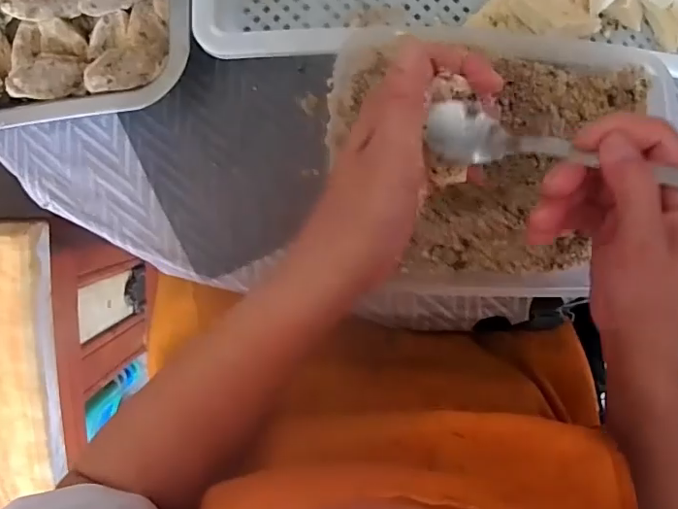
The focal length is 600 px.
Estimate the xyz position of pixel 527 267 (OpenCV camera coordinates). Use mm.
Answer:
(113, 7, 347)

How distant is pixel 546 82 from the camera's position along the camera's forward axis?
0.345 meters

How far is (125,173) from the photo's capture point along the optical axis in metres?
0.392

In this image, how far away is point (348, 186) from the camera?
251mm

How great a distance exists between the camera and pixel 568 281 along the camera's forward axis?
0.353 m

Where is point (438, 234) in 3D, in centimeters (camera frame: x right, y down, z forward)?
(5.8, -1.2, 34.4)

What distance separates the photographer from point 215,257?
0.405 meters

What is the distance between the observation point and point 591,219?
0.931 feet

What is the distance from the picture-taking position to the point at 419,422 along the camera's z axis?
315 mm

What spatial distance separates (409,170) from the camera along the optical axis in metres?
0.243

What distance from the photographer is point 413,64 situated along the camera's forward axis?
23.5 cm

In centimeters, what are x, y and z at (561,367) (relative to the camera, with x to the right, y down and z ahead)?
(16.6, 8.2, 41.7)
